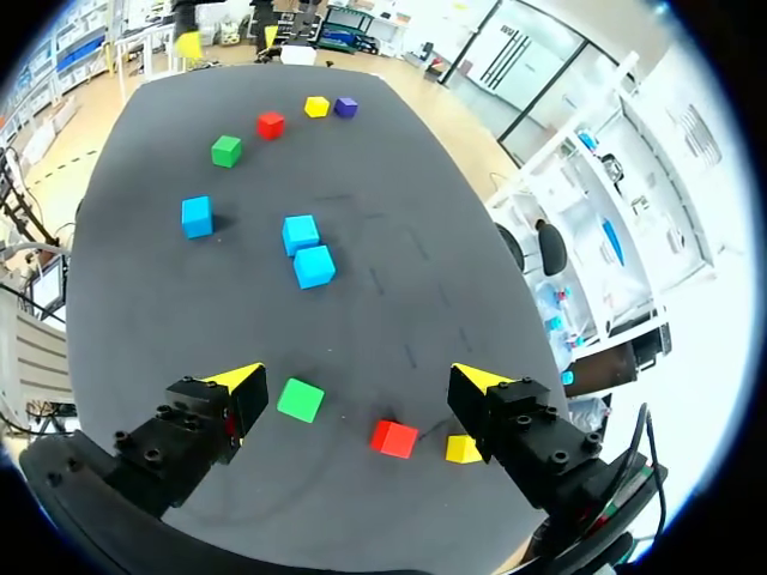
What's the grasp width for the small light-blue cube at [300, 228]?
3.4 cm
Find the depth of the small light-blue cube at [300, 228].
24.3 cm
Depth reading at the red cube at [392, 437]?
19.0 cm
